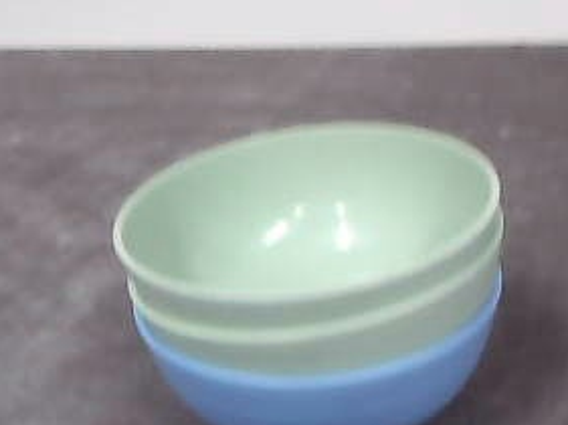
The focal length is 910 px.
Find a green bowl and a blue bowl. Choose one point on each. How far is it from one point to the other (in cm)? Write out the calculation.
Green bowl: at (320, 223), depth ~ 39.5 cm
Blue bowl: at (344, 411), depth ~ 29.3 cm
Gap across the image ~ 7.3 cm
Depth gap = 39.5 - 29.3 = 10.2 cm
Total distance = sqrt(gap across the image**2 + depth gap**2) = sqrt(7.3**2 + 10.2**2) = 12.5 cm
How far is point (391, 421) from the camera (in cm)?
30.4
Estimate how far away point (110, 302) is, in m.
0.45
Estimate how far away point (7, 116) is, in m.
0.70
